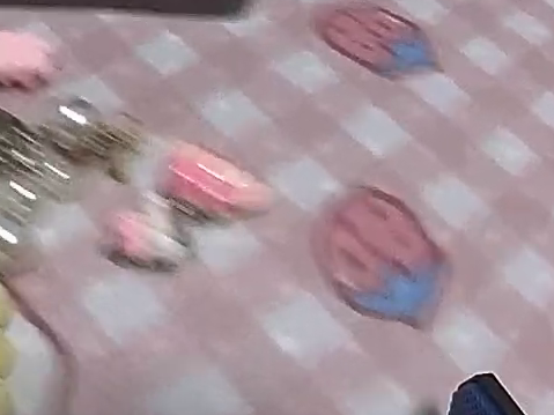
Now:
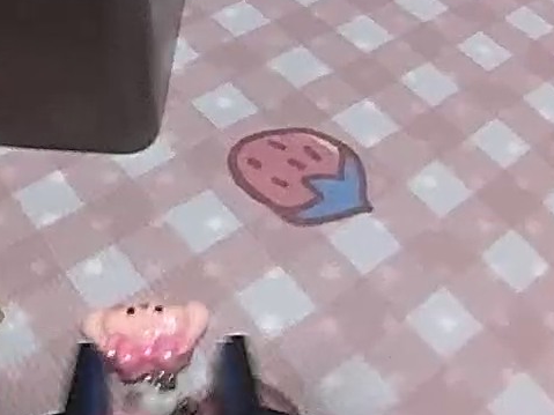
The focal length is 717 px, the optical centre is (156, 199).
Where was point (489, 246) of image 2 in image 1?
[534, 101]
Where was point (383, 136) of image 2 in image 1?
[437, 16]
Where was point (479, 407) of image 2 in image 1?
[549, 216]
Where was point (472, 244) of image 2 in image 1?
[521, 98]
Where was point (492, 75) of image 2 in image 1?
out of view
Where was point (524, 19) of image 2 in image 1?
out of view
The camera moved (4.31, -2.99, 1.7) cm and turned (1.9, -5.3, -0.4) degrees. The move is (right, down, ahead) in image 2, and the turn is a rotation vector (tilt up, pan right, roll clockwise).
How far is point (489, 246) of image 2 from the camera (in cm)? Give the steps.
In image 1: (534, 101)
Lens distortion: too large to triangulate
Depth by eye ≈ 14.3 cm
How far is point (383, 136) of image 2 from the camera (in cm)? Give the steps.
In image 1: (437, 16)
Lens distortion: too large to triangulate
Depth by eye ≈ 16.3 cm
